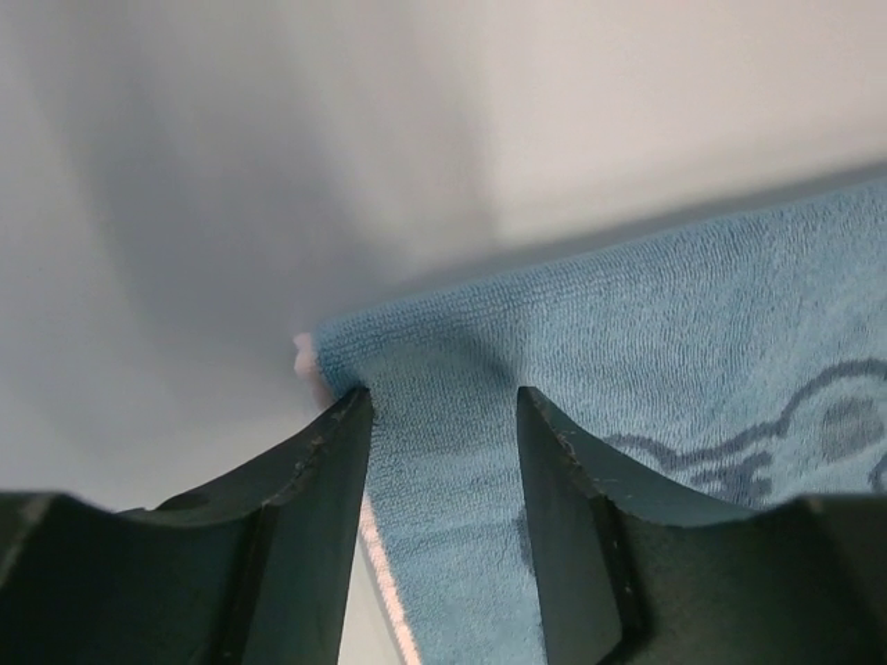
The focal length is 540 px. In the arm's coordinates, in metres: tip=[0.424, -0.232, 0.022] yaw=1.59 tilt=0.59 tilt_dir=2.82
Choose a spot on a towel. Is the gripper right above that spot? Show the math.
Towel: at (665, 317)
Where the gripper would land: (433, 389)
Offset right in the picture: about 0.070 m
Offset up in the picture: about 0.018 m
Picture right, in the arm's axes = (cos(yaw), sin(yaw)) = (cos(1.59), sin(1.59)) = (-0.019, 1.000)
Picture up, in the arm's axes = (-sin(yaw), cos(yaw)) = (-1.000, -0.019)
Move = offset right * picture right + offset up * picture up = 0.070 * (-0.019, 1.000) + 0.018 * (-1.000, -0.019) = (-0.019, 0.070) m
New position = tip + move = (0.424, -0.232) + (-0.019, 0.070) = (0.405, -0.162) m
Distance to move = sqrt((-0.019)^2 + 0.070^2) = 0.073 m
Lined up (within 0.02 m)? 0.073 >= 0.02, so no
